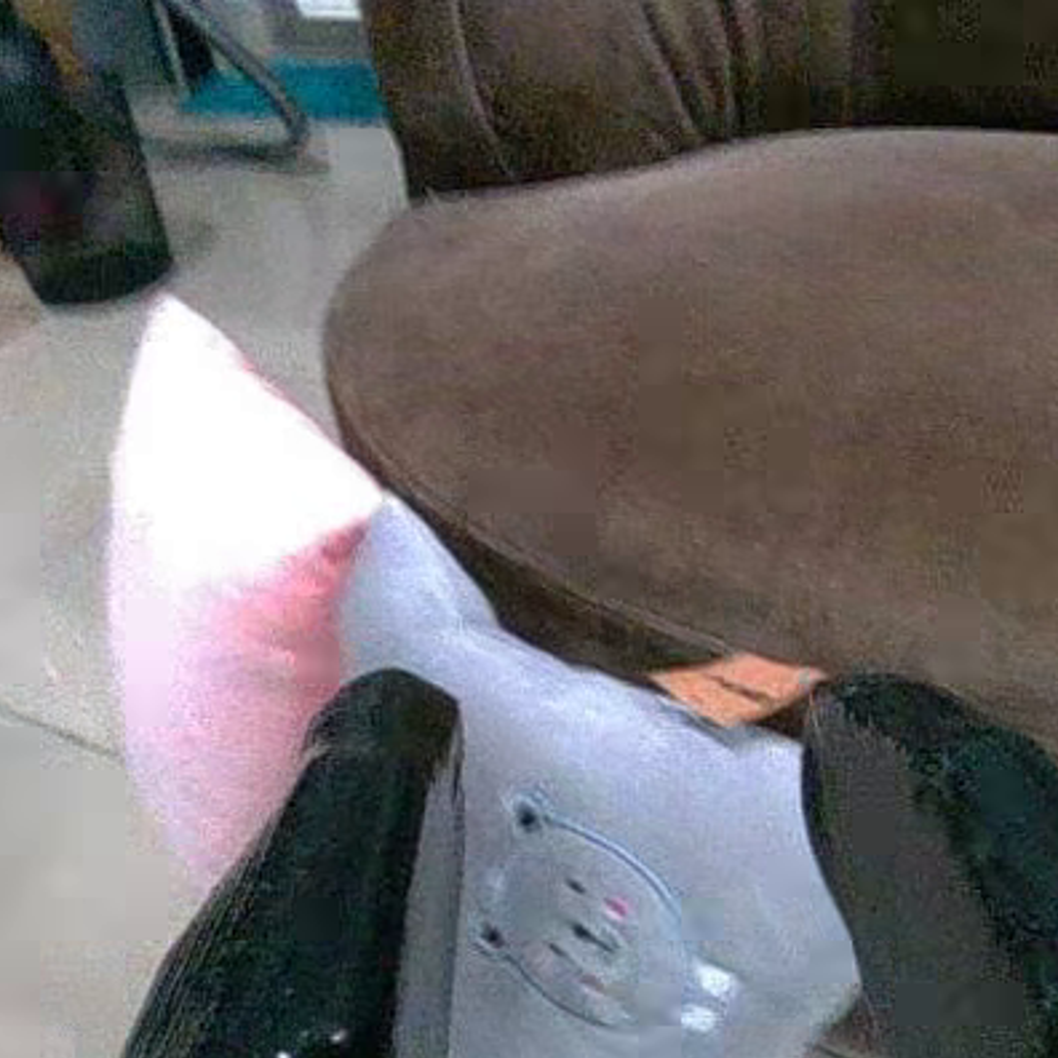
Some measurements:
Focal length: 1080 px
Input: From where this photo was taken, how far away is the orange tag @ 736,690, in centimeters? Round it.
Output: 37
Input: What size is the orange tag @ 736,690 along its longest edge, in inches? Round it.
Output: 2
